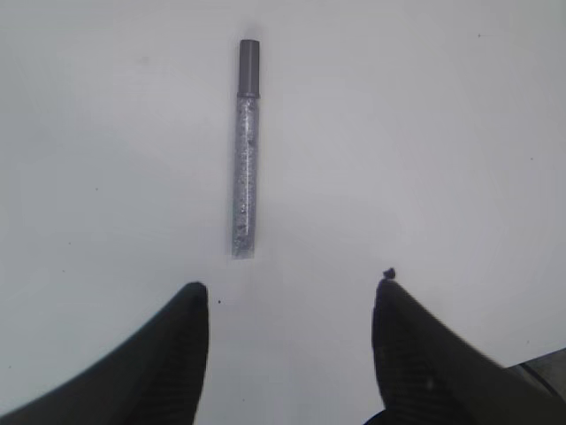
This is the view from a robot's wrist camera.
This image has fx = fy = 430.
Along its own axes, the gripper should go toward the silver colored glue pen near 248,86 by 2 cm left and 5 cm up.
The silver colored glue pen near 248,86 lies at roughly 25 cm from the camera.
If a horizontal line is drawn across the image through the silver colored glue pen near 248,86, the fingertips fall below it.
